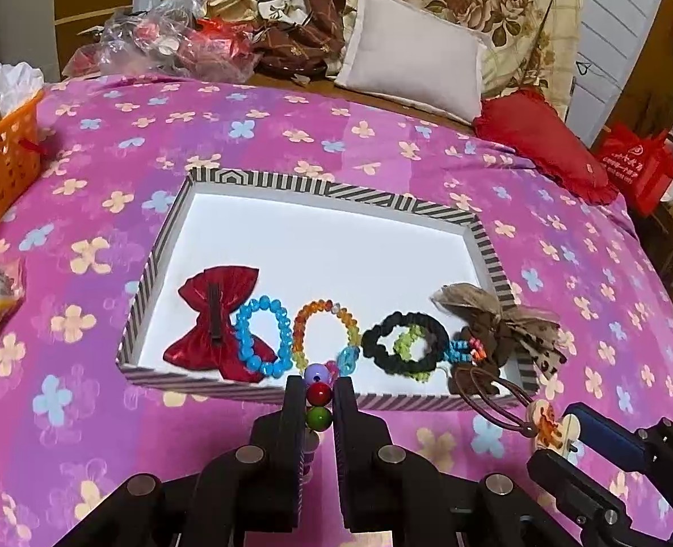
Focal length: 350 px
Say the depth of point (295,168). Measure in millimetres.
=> 435 millimetres
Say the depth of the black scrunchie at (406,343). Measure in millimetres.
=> 286 millimetres
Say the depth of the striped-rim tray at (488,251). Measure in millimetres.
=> 363 millimetres
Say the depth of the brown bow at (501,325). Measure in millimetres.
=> 281 millimetres
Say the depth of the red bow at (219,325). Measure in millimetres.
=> 242 millimetres
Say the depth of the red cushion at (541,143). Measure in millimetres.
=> 716 millimetres
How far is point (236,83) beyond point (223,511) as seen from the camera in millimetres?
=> 592 millimetres
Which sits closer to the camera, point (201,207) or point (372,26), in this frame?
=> Point (201,207)
